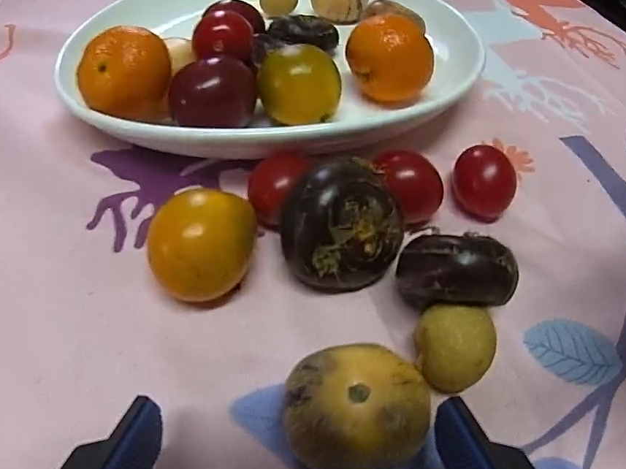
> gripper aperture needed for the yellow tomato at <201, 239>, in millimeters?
Around 36 millimeters, I'd say.
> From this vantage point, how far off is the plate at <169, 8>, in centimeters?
About 28.4 centimeters from the camera.
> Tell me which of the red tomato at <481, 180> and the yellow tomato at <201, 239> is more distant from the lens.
Probably the red tomato.
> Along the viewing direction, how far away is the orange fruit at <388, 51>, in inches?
The depth is 7.6 inches.
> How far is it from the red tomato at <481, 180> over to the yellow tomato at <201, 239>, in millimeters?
About 117 millimeters apart.
